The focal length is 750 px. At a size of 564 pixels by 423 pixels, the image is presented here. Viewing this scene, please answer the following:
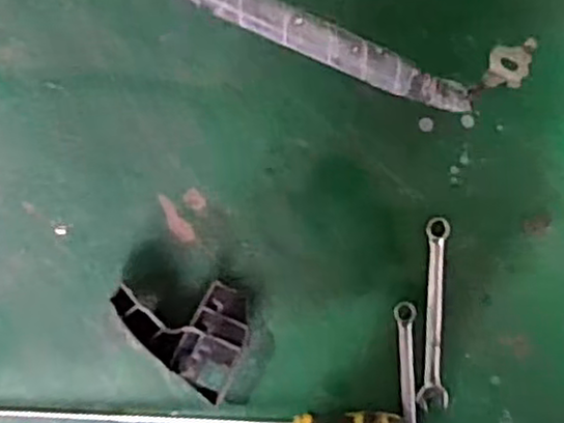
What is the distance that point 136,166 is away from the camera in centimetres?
70.3

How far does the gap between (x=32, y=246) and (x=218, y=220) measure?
0.163 metres

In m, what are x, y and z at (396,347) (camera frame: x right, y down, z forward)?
(0.108, 0.128, 0.690)

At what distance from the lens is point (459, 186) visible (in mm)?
709

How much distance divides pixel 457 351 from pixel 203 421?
24.2 centimetres

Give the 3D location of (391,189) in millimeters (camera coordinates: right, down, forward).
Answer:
(104, -21, 703)

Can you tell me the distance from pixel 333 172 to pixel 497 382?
252mm

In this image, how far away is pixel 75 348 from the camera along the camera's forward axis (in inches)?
26.56

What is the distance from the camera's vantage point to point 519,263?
2.325ft

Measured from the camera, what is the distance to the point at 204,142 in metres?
0.706

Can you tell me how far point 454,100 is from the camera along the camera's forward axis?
0.703 feet

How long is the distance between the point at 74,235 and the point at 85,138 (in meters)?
0.090

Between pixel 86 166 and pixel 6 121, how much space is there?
0.260 feet

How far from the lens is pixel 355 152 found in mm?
704

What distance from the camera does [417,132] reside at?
716mm

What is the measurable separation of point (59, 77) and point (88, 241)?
15.3 cm

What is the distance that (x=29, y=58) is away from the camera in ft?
2.319

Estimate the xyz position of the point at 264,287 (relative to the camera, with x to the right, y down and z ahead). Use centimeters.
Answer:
(-1.5, 7.1, 69.3)
